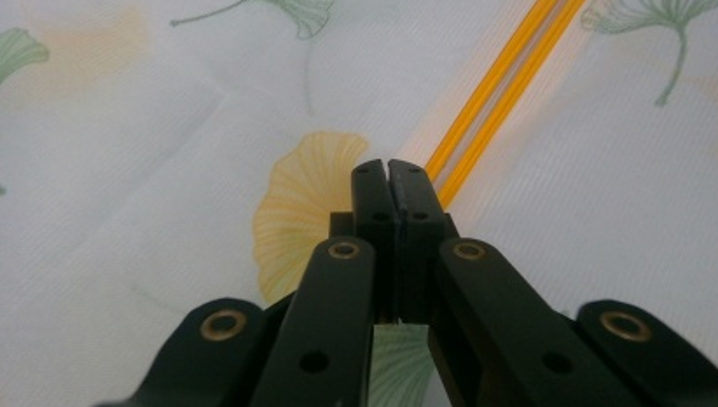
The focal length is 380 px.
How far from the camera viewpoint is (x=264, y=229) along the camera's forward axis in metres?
0.11

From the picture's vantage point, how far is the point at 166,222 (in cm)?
11.1

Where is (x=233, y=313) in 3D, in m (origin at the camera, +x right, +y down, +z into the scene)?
(-0.020, 0.018, 0.061)

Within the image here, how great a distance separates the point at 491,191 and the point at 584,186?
28 millimetres

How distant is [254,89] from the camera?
0.12 meters

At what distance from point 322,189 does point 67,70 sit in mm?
99

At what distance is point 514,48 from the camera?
12.6cm

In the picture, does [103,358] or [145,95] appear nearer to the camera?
[103,358]

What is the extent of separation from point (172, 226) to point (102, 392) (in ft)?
0.15

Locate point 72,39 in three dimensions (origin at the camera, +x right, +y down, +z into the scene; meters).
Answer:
(-0.101, -0.058, 0.132)

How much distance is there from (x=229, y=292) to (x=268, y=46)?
82 mm

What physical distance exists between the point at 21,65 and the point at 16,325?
88 millimetres

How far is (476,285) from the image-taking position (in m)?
0.06

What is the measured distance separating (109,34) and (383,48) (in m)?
0.10

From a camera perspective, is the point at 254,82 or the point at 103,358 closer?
the point at 103,358

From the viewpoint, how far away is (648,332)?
0.181 feet

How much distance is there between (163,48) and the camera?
0.13m

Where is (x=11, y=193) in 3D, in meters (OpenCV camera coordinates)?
(-0.107, -0.003, 0.115)

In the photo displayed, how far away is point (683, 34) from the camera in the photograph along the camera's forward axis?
126mm

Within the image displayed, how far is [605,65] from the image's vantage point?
0.12 metres
